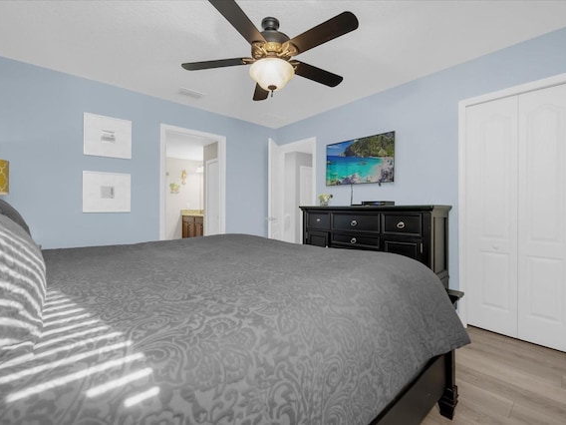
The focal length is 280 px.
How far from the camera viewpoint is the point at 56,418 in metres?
0.43

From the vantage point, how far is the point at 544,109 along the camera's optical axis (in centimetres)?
232

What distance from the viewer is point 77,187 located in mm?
3236

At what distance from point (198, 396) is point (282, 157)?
14.9 feet

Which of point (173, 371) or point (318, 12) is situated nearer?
point (173, 371)

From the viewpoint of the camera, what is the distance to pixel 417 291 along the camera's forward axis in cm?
119

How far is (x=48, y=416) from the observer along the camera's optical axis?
43 centimetres

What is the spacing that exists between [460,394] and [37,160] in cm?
420

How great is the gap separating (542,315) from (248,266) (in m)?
2.64

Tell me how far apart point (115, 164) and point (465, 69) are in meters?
4.01

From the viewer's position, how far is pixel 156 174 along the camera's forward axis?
3768 millimetres

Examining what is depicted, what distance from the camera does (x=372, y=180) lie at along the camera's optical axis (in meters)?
3.52

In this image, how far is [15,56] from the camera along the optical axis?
2.82 metres

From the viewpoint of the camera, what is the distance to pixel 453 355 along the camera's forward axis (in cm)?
144

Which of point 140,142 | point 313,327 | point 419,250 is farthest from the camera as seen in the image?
point 140,142

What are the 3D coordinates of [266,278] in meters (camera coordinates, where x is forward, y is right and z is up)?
(1.05, -0.06, -0.25)

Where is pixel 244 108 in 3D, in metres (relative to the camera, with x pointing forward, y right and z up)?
(4.08, -0.54, 1.50)

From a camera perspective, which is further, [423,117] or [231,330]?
[423,117]

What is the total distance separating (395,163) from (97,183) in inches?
138

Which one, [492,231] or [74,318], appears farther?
[492,231]

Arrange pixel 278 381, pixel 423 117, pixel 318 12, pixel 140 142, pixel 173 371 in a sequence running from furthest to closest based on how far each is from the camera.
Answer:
pixel 140 142
pixel 423 117
pixel 318 12
pixel 278 381
pixel 173 371

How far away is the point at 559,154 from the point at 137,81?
421cm

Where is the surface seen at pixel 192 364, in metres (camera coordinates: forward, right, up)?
(0.57, -0.18, -0.30)
